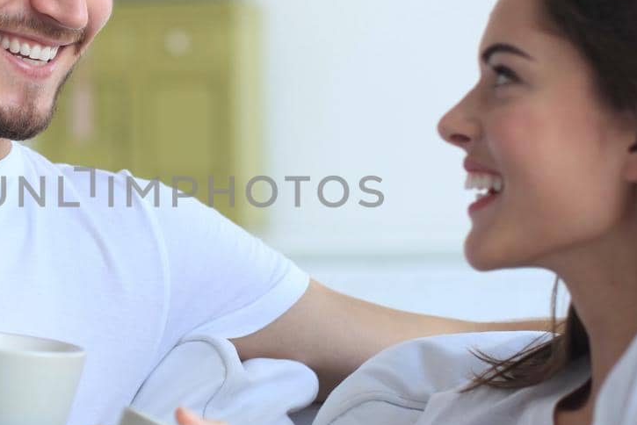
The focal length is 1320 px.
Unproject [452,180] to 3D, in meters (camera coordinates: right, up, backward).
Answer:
(0.57, 0.14, -5.81)

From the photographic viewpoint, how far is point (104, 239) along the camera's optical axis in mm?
1459

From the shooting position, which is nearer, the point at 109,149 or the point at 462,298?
the point at 462,298

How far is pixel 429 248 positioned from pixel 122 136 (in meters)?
1.37

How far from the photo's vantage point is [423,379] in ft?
4.34

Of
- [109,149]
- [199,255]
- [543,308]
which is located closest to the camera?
[199,255]

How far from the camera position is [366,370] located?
1353mm

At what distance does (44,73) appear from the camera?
1514mm

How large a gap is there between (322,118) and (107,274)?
4461mm

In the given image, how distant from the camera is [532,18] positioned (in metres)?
1.03

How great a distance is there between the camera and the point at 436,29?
579cm

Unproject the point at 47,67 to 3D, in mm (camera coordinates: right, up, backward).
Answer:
(-316, 170, -1521)

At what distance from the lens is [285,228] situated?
19.2ft

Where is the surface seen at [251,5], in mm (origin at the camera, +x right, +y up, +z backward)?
(-292, 907, -5778)

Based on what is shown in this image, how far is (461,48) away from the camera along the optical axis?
5.79 metres

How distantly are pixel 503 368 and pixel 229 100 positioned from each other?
4.34 metres

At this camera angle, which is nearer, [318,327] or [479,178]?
[479,178]

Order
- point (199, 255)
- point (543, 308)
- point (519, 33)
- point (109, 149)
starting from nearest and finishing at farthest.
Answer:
point (519, 33) → point (199, 255) → point (543, 308) → point (109, 149)

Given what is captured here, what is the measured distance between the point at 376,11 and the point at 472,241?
4.87 meters

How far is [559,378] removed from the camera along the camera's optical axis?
1.16 m

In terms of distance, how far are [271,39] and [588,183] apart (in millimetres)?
4964

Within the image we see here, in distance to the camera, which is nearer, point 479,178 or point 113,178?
point 479,178

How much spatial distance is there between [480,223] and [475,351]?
0.33 meters
